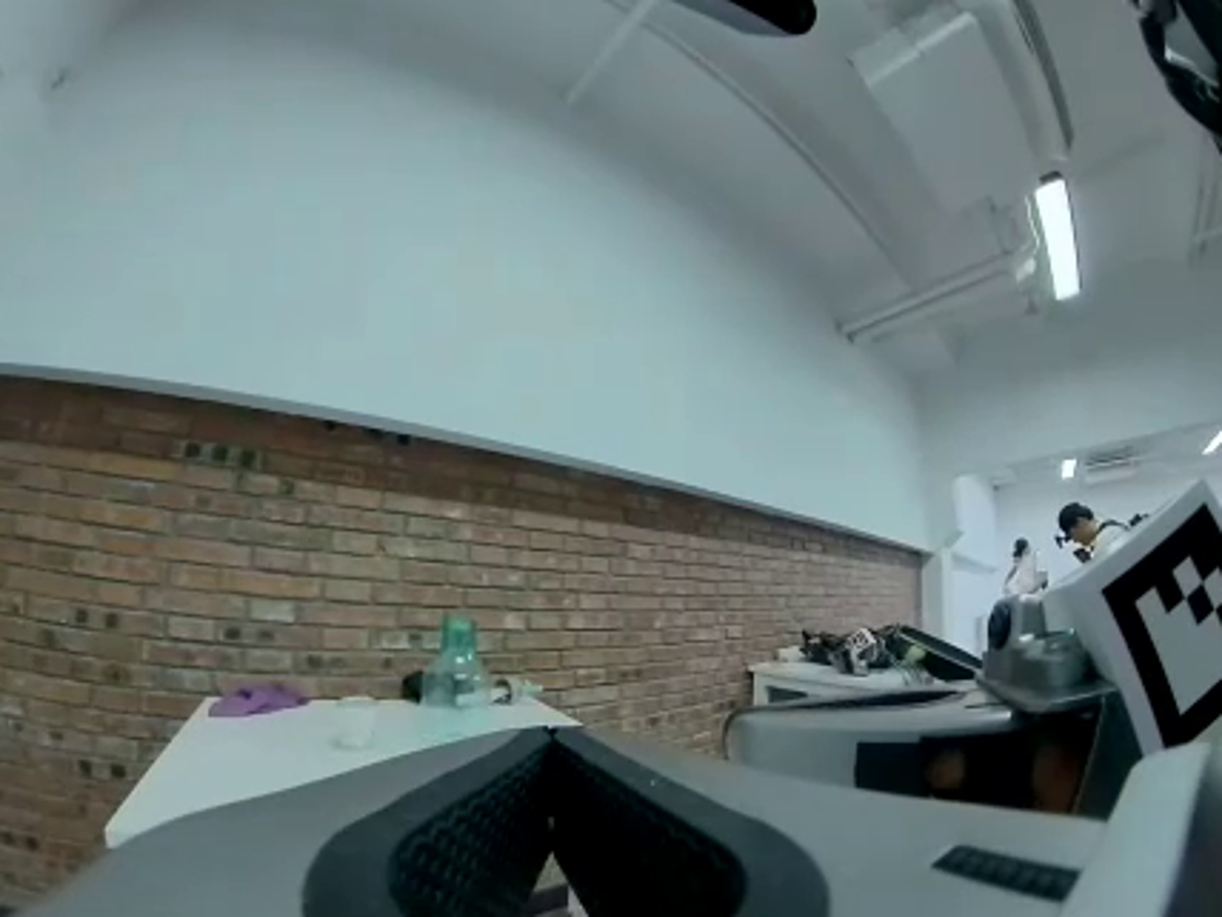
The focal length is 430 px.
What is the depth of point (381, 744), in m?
0.716
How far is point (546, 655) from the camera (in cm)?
126.0
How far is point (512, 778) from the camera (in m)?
0.089
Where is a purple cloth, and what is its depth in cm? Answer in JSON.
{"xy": [246, 701], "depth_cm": 78.5}
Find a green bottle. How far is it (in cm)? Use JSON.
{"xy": [455, 681], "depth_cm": 74.9}
